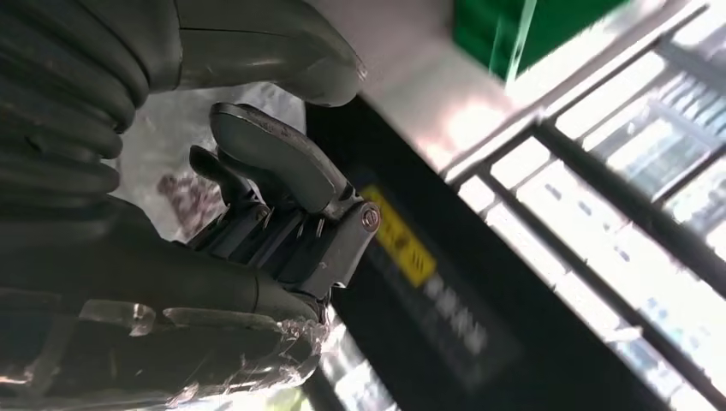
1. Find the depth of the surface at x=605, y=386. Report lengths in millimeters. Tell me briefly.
The surface at x=605, y=386 sits 261 mm from the camera.
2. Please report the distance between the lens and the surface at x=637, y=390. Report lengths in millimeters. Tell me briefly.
The surface at x=637, y=390 lies at roughly 255 mm from the camera.
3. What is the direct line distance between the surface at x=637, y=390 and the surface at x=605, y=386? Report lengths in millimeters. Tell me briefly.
The distance separating the surface at x=637, y=390 and the surface at x=605, y=386 is roughly 19 mm.
